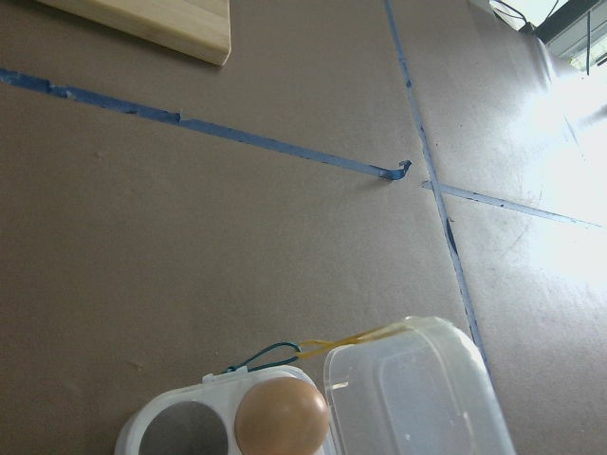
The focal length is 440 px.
1. Report the depth value at the surface at x=591, y=118. Use a full sentence.
The scene depth at the surface at x=591, y=118 is 83.9 cm.
2. Report the depth value at the surface at x=415, y=179. Use a full sentence.
The scene depth at the surface at x=415, y=179 is 43.9 cm.
3. Report the depth value at the surface at x=76, y=313. Use a full sentence.
The scene depth at the surface at x=76, y=313 is 22.6 cm.
4. Report the depth value at the surface at x=29, y=294. Use a full sentence.
The scene depth at the surface at x=29, y=294 is 21.8 cm.
